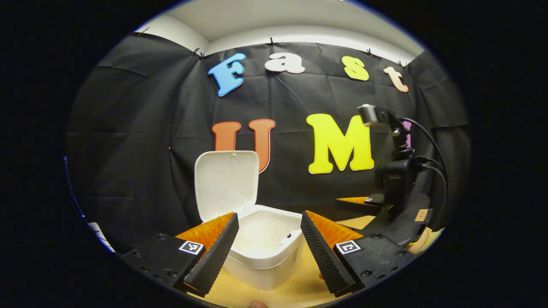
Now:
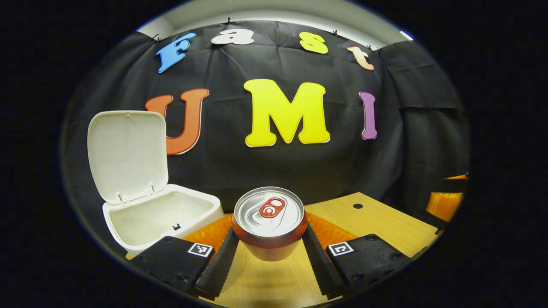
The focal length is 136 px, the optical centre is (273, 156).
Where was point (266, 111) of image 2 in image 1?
[325, 144]
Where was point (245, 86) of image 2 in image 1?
[307, 121]
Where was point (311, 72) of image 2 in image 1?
[358, 103]
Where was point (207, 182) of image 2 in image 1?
[276, 201]
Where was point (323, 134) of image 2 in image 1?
[368, 162]
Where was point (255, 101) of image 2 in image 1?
[317, 135]
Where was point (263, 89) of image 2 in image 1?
[322, 124]
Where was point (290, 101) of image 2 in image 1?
[344, 134]
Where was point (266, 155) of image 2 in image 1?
[324, 180]
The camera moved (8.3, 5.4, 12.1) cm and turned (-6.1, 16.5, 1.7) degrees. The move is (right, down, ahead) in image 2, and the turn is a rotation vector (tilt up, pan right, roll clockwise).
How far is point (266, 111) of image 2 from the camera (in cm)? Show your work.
Match in image 1: (325, 144)
Lens distortion: too large to triangulate
Depth by eye ≈ 47.2 cm
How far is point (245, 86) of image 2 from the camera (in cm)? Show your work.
Match in image 1: (307, 121)
Lens distortion: too large to triangulate
Depth by eye ≈ 44.8 cm
